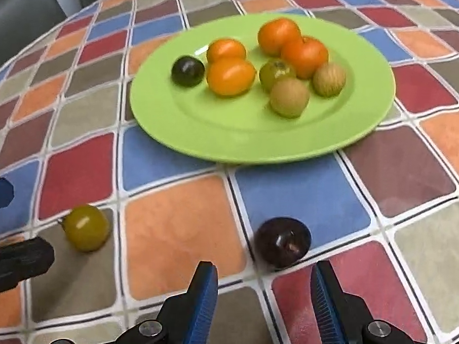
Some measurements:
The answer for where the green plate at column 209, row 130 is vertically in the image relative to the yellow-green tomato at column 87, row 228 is up.
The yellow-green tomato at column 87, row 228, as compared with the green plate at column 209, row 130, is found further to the left in the image.
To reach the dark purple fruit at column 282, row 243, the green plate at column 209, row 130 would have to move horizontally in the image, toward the right.
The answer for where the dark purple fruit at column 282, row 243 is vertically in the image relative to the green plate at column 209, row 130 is down.
